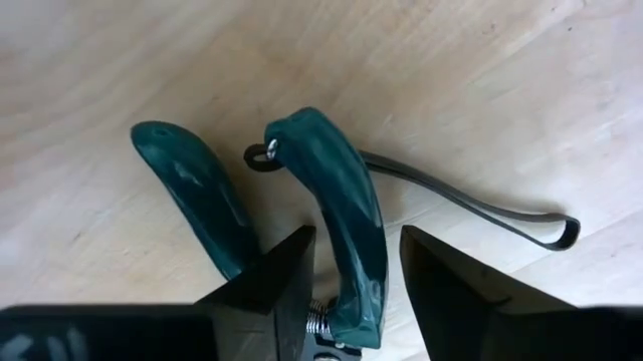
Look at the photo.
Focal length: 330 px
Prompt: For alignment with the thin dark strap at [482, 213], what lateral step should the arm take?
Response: 4.0 cm right to line up with the thin dark strap at [482, 213].

